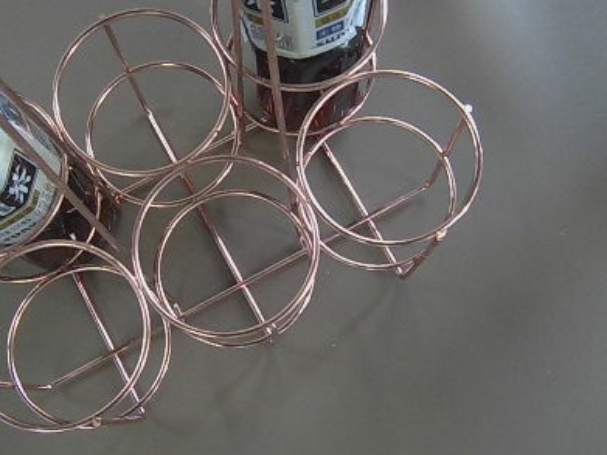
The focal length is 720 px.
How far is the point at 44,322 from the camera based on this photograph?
43.5 cm

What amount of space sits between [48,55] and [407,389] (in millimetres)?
315

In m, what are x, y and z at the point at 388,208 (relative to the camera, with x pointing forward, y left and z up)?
(0.453, -0.053, 0.011)

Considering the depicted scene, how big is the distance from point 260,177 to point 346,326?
0.11 meters

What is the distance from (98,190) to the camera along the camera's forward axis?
1.335 feet

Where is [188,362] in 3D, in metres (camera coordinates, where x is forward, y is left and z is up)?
(0.430, 0.069, -0.082)

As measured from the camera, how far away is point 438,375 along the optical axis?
432 mm

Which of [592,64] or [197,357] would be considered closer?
[197,357]

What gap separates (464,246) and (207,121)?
0.18 m

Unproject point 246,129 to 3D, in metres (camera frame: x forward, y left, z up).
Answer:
(0.460, 0.037, 0.062)

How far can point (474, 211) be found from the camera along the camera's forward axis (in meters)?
0.46

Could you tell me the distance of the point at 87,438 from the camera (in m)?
0.42

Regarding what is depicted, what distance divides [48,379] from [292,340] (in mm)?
149

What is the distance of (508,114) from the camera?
472 millimetres

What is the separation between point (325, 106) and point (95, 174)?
0.443 ft

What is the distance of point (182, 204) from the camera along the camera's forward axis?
1.492 ft

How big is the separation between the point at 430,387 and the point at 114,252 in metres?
0.21

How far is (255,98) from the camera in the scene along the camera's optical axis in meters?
0.45

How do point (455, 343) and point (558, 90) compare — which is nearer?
point (455, 343)

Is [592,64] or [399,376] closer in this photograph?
[399,376]

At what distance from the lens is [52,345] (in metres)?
0.43
